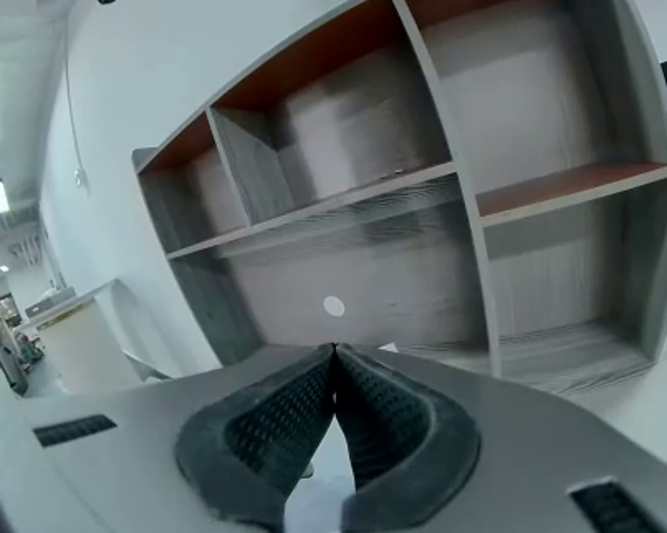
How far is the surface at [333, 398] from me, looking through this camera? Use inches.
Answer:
The camera is 4.3 inches from the surface at [333, 398].
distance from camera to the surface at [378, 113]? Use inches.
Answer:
13.6 inches.
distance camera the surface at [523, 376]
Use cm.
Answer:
33.1 centimetres from the camera.
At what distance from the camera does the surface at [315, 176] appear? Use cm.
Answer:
43.7 centimetres from the camera.
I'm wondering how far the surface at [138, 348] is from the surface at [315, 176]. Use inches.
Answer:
My estimate is 73.8 inches.
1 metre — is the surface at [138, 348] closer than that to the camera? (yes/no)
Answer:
No
